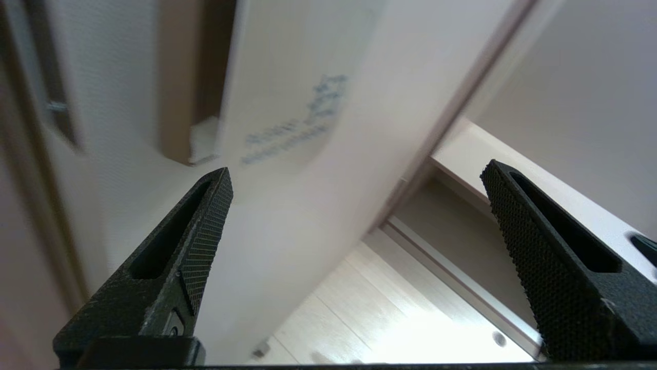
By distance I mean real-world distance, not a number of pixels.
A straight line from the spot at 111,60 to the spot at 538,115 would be 53.7 in long.
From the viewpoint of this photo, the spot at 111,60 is 5.5 in away.
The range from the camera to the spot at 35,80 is 5.7 in.
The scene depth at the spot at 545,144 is 48.3 in.
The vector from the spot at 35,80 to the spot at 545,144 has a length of 56.3 in.
